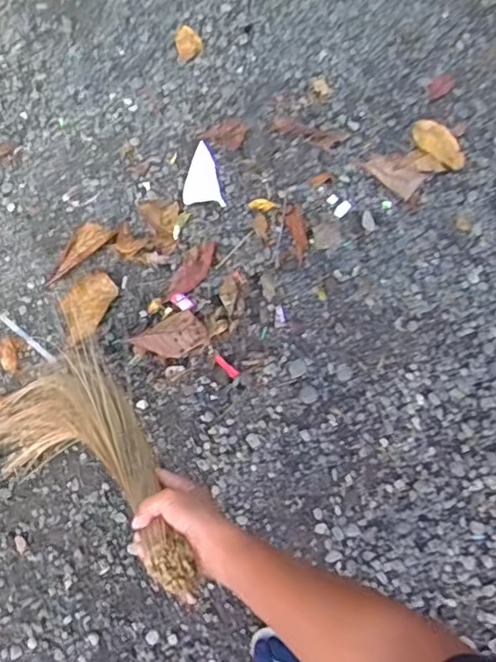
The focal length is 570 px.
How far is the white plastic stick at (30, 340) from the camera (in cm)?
127.3
